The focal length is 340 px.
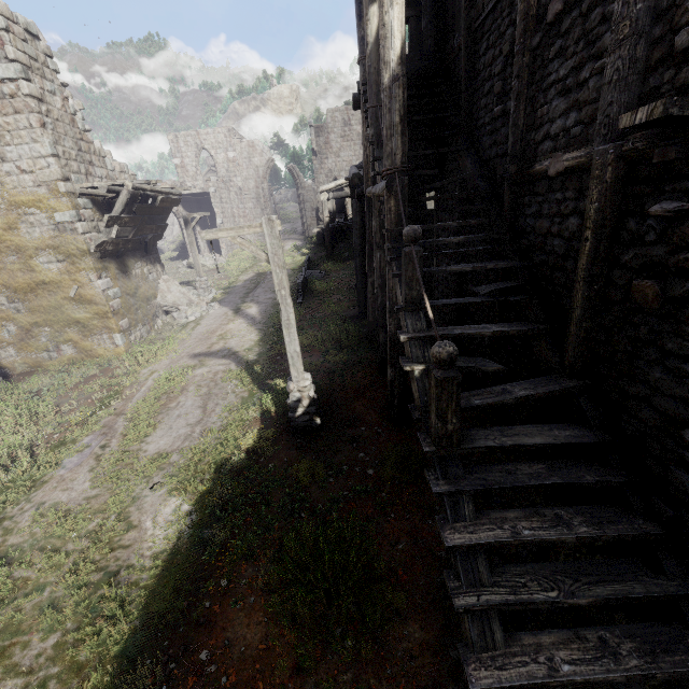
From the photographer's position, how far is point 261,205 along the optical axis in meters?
34.7

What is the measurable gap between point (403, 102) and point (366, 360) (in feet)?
23.1

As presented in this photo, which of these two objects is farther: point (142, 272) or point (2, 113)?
point (142, 272)

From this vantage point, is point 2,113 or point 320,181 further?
point 320,181

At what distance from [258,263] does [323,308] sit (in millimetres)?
13265

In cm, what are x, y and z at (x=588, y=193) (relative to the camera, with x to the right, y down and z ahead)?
(284, -176, 401)

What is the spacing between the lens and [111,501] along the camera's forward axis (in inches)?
259

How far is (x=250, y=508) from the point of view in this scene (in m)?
6.22

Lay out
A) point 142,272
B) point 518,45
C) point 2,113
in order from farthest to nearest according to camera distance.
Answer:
1. point 142,272
2. point 2,113
3. point 518,45

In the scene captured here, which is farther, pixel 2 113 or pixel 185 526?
pixel 2 113

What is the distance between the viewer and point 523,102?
552 centimetres

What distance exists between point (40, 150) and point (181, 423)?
34.6 feet

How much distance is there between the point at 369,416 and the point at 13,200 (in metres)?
14.0

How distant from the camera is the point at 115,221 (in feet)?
41.7

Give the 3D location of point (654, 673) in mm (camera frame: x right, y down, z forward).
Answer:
(2704, 2873, 3010)

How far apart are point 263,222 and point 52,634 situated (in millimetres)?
6945

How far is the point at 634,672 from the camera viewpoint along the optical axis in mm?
3029

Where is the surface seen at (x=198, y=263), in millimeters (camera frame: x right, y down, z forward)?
(-8389, -4675, 19812)

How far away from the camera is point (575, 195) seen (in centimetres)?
446

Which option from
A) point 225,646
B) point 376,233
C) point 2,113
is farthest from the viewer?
point 2,113

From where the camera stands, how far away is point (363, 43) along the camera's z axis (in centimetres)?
908

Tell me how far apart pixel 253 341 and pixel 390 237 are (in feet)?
27.9

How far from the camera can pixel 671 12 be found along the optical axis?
3.05 meters
